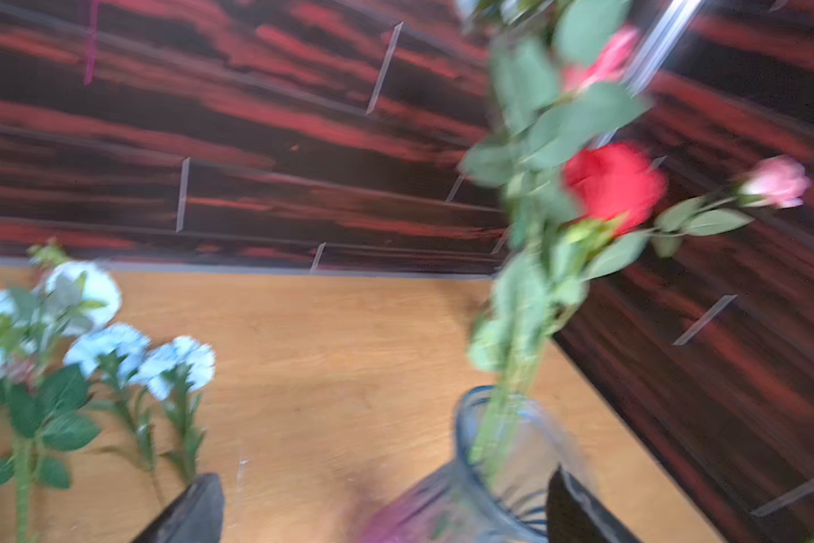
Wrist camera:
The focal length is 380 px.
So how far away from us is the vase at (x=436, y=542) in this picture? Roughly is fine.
26 centimetres
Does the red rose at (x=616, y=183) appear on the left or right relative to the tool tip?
right
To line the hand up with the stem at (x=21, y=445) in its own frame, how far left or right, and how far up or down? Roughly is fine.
28 centimetres to the left, 16 centimetres down
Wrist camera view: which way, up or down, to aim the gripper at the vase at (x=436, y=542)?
down
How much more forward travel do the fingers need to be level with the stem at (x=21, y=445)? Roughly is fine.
15 centimetres
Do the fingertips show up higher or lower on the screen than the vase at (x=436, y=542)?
higher
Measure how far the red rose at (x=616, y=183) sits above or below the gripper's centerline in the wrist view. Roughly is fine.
2 centimetres up
